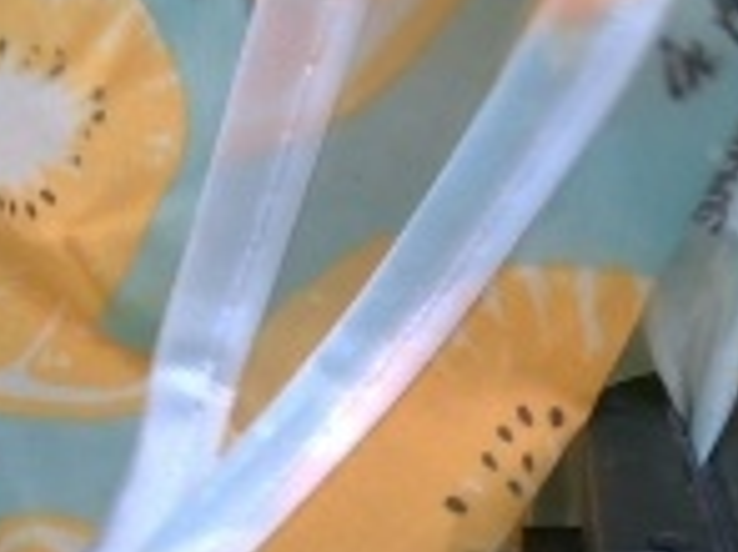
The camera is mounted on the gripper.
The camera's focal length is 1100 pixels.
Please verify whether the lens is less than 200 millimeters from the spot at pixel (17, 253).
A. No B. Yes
B
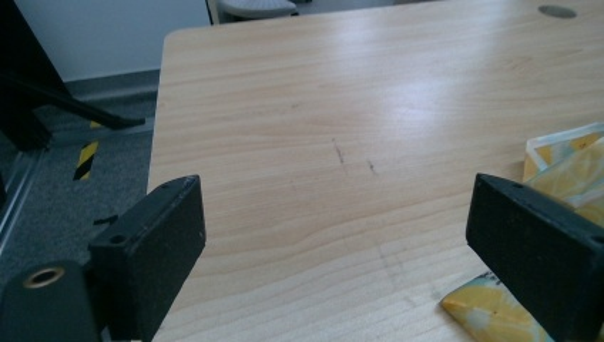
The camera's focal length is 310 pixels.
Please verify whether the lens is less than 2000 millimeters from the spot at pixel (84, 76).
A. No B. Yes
B
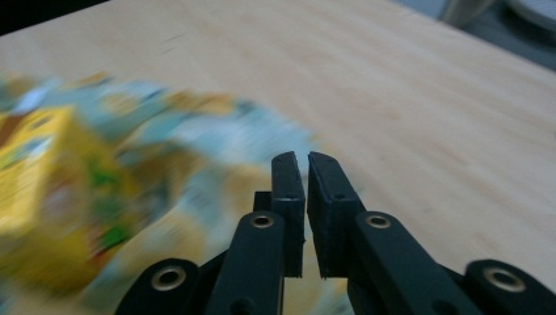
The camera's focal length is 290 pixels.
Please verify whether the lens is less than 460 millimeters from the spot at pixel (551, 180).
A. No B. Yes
B
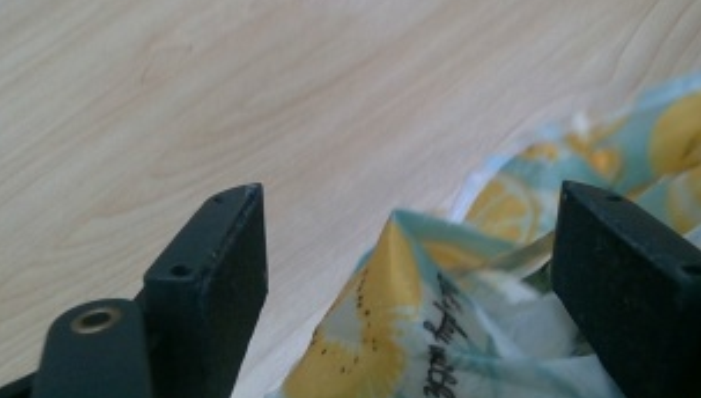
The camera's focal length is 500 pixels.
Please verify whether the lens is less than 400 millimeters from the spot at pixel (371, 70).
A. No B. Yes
B
